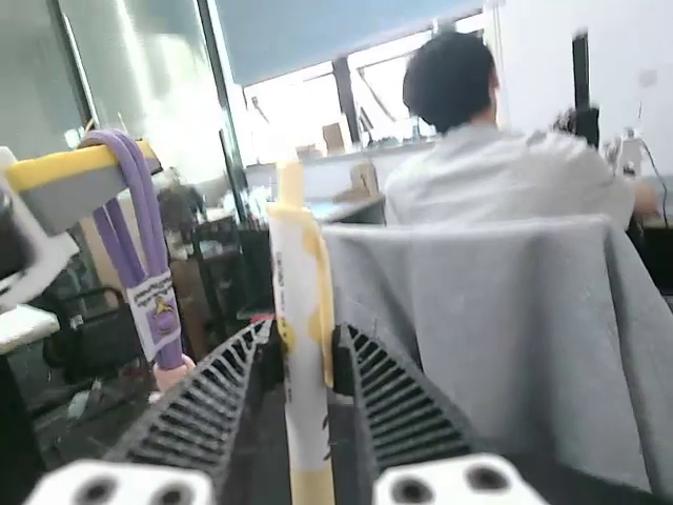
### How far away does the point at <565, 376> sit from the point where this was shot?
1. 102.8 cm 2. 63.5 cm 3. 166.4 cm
2. 63.5 cm

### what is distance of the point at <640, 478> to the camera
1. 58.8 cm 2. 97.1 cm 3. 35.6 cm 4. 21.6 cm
1. 58.8 cm

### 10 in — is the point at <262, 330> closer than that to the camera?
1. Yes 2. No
1. Yes

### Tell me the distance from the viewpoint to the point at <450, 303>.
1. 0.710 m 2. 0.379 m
1. 0.710 m

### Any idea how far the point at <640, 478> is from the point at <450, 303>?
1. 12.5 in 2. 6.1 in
1. 12.5 in

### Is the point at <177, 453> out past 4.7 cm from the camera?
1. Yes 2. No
1. Yes

